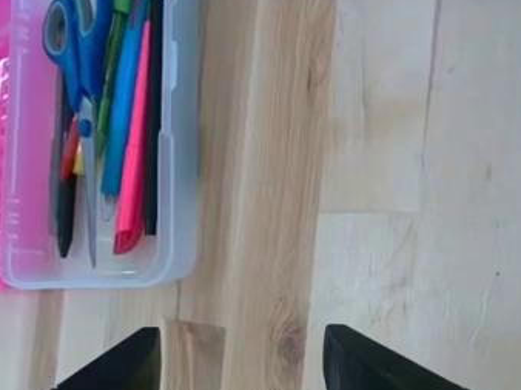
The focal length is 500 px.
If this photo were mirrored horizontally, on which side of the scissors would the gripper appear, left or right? Left
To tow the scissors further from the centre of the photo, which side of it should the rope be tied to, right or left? Left
